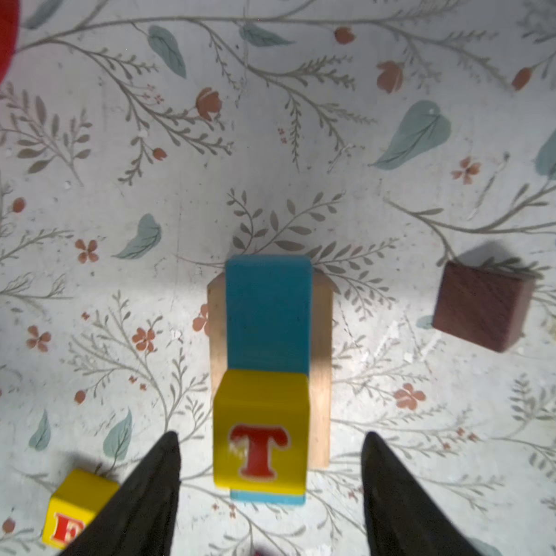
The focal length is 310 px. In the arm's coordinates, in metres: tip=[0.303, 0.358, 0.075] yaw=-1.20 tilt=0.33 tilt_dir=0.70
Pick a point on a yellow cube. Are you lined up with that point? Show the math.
Yellow cube: pixel (261, 400)
Spot straight below the gripper: (268, 450)
Error right in the picture ≈ -0.001 m
Error up in the picture ≈ 0.016 m
Picture right, in the arm's axes = (cos(yaw), sin(yaw)) = (cos(-1.20), sin(-1.20)) = (0.362, -0.932)
Picture up, in the arm's axes = (-sin(yaw), cos(yaw)) = (0.932, 0.362)
Move = error right × picture right + error up × picture up = -0.001 × (0.362, -0.932) + 0.016 × (0.932, 0.362) = (0.015, 0.007) m
New position = tip + move = (0.303, 0.358) + (0.015, 0.007) = (0.318, 0.365) m
Length of the move = √(0.015² + 0.007²) = 0.017 m
Lined up (within 0.02 m)? 0.017 < 0.02, so yes
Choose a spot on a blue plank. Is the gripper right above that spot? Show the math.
Blue plank: pixel (267, 281)
Spot straight below the gripper: (268, 450)
Error right in the picture ≈ -0.002 m
Error up in the picture ≈ 0.046 m
Picture right, in the arm's axes = (cos(yaw), sin(yaw)) = (cos(-1.20), sin(-1.20)) = (0.362, -0.932)
Picture up, in the arm's axes = (-sin(yaw), cos(yaw)) = (0.932, 0.362)
Move = error right × picture right + error up × picture up = -0.002 × (0.362, -0.932) + 0.046 × (0.932, 0.362) = (0.042, 0.019) m
New position = tip + move = (0.303, 0.358) + (0.042, 0.019) = (0.345, 0.377) m
Length of the move = √(0.042² + 0.019²) = 0.046 m
Lined up (within 0.02 m)? 0.046 ≥ 0.02, so no
